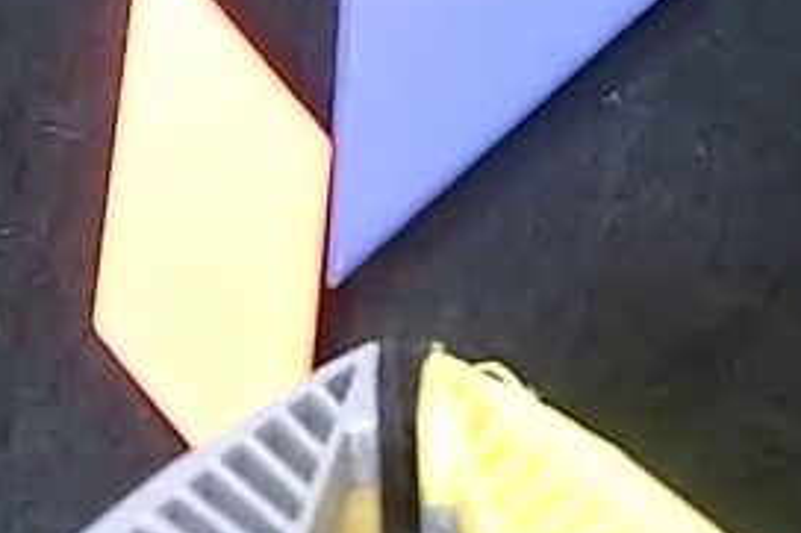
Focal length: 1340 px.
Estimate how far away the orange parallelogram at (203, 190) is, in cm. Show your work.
Actual span ~ 2.6 cm
Edges: (108, 181), (325, 202)
Apparent span = sqrt((325 - 108)**2 + (202 - 181)**2) = 218 px
Distance from the camera = focal length * actual span / apparent span = 1340 * 2.6 / 218 = 16.0 cm
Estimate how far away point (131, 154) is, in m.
0.160
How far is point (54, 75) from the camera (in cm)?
16.3
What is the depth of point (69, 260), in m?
0.160
